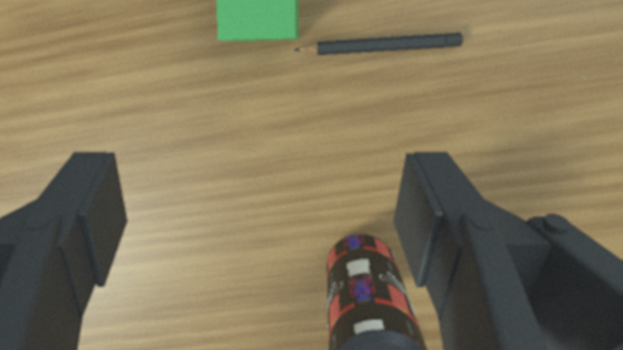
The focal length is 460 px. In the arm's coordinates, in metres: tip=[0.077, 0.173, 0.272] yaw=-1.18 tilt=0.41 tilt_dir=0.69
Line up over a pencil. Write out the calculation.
Pencil: at (384, 44)
Where the gripper would land: (299, 99)
Gap right in the picture ≈ 0.061 m
Gap up in the picture ≈ 0.041 m
Picture right, in the arm's axes = (cos(yaw), sin(yaw)) = (cos(-1.18), sin(-1.18)) = (0.381, -0.925)
Picture up, in the arm's axes = (-sin(yaw), cos(yaw)) = (0.925, 0.381)
Move = gap right · picture right + gap up · picture up = 0.061 · (0.381, -0.925) + 0.041 · (0.925, 0.381) = (0.061, -0.041) m
Goal = tip + move = (0.077, 0.173) + (0.061, -0.041) = (0.138, 0.132) m
Distance to move = √(0.061² + (-0.041)²) = 0.073 m
Lined up before moving (within 0.02 m)? 0.073 ≥ 0.02, so no
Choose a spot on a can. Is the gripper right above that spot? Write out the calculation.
Can: at (371, 319)
Where the gripper would land: (299, 99)
Gap right in the picture ≈ 0.045 m
Gap up in the picture ≈ -0.104 m
Picture right, in the arm's axes = (cos(yaw), sin(yaw)) = (cos(-1.18), sin(-1.18)) = (0.381, -0.925)
Picture up, in the arm's axes = (-sin(yaw), cos(yaw)) = (0.925, 0.381)
Move = gap right · picture right + gap up · picture up = 0.045 · (0.381, -0.925) + (-0.104) · (0.925, 0.381) = (-0.079, -0.081) m
Goal = tip + move = (0.077, 0.173) + (-0.079, -0.081) = (-0.002, 0.092) m
Distance to move = √((-0.079)² + (-0.081)²) = 0.113 m
Lined up (within 0.02 m)? 0.113 ≥ 0.02, so no
